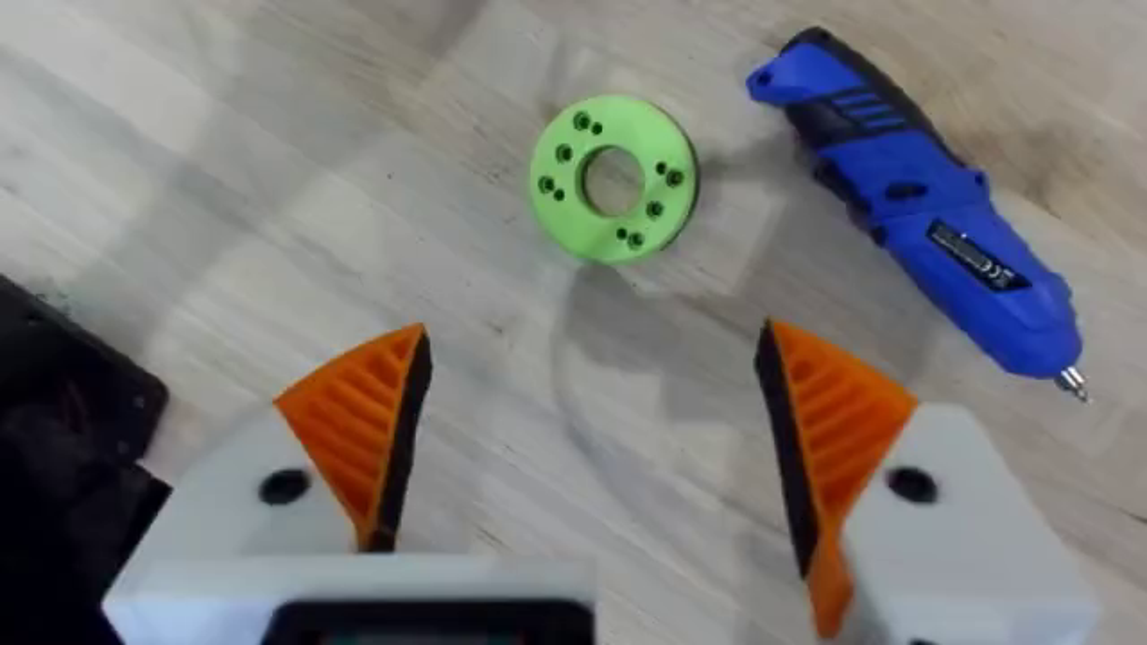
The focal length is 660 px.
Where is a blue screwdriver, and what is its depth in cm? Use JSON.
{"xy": [918, 203], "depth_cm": 30.4}
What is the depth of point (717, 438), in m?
0.387
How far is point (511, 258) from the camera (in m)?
0.390
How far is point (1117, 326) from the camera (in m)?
0.333
